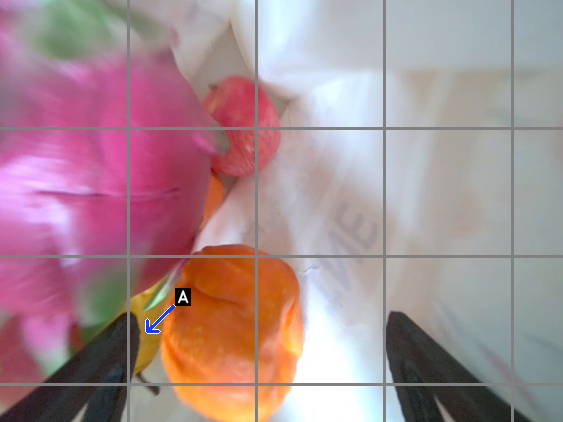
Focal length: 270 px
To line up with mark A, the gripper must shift left.
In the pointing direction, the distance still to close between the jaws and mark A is 1.1 inches.
